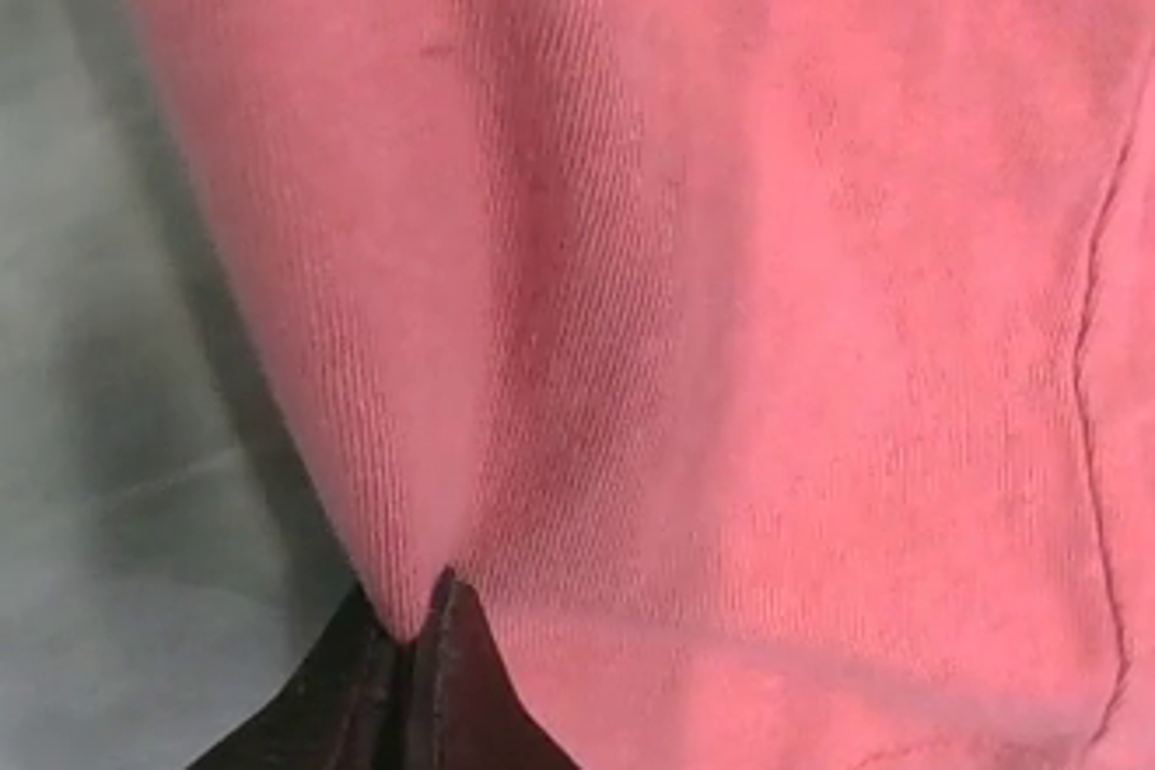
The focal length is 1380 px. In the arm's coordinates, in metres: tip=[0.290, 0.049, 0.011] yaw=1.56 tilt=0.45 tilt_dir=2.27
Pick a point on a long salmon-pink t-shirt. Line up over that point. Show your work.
Long salmon-pink t-shirt: at (866, 117)
Where the gripper would land: (404, 594)
Offset right in the picture ≈ 0.056 m
Offset up in the picture ≈ 0.046 m
Picture right, in the arm's axes = (cos(yaw), sin(yaw)) = (cos(1.56), sin(1.56)) = (0.011, 1.000)
Picture up, in the arm's axes = (-sin(yaw), cos(yaw)) = (-1.000, 0.011)
Move = offset right × picture right + offset up × picture up = 0.056 × (0.011, 1.000) + 0.046 × (-1.000, 0.011) = (-0.045, 0.057) m
New position = tip + move = (0.290, 0.049) + (-0.045, 0.057) = (0.245, 0.106) m
Length of the move = √((-0.045)² + 0.057²) = 0.073 m
Already lined up (within 0.02 m)? 0.073 ≥ 0.02, so no
